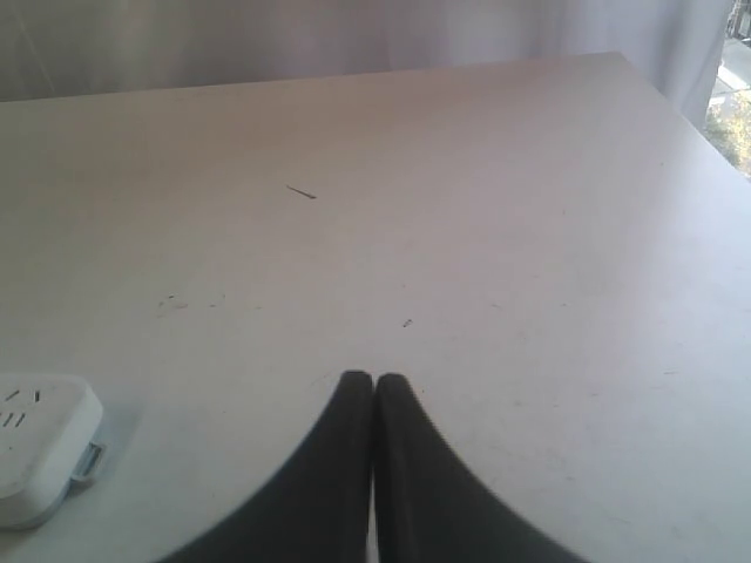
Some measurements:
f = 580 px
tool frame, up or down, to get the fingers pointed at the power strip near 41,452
Down.

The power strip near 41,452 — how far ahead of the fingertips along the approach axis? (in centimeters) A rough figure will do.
Roughly 10 centimeters.

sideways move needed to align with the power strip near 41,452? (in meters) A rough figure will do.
0.14 meters to the left.

